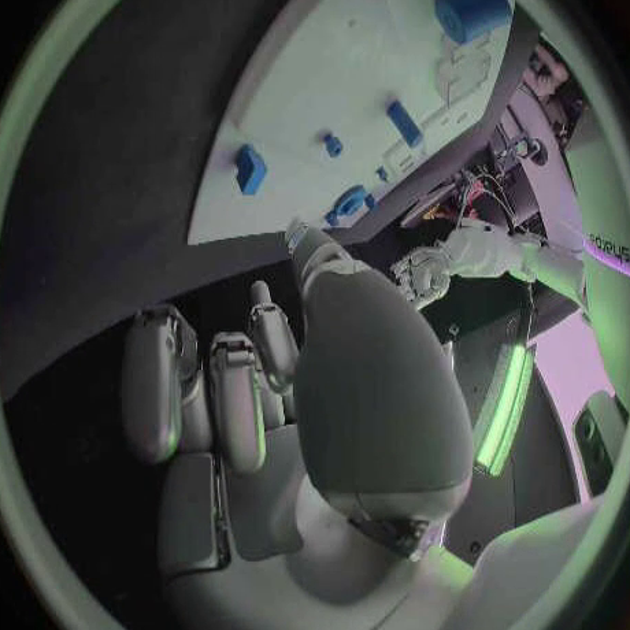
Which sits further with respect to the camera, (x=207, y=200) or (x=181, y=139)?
(x=207, y=200)

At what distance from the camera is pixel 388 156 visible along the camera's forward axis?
216mm

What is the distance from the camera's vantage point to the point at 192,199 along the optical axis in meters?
0.12

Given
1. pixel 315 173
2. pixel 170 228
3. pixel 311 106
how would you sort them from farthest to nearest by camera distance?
pixel 315 173 > pixel 170 228 > pixel 311 106

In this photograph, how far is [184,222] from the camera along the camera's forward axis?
13.8 cm

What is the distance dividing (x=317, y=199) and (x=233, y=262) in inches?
5.86

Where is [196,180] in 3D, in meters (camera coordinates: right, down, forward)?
(-0.092, -0.084, 0.112)

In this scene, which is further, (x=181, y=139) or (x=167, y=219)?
(x=167, y=219)

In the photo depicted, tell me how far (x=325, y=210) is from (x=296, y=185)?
0.366 ft

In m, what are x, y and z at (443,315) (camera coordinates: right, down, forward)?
(1.880, 0.010, 2.337)

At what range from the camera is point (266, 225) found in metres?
0.23

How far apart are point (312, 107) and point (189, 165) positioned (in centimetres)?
9.4

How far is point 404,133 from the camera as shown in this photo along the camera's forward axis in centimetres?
12.2

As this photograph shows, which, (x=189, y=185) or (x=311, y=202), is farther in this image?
(x=311, y=202)

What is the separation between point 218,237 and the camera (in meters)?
0.18

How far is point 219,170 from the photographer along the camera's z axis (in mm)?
114

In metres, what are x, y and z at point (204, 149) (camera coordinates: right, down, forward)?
(-0.077, -0.092, 0.095)

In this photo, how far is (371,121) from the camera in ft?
0.45

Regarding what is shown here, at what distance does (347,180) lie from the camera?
0.767 feet

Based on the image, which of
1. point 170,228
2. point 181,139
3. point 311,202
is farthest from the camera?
point 311,202

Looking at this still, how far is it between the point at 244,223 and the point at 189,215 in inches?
2.68

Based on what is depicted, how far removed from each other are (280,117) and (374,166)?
0.19 metres

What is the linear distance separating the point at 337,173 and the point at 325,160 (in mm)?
44
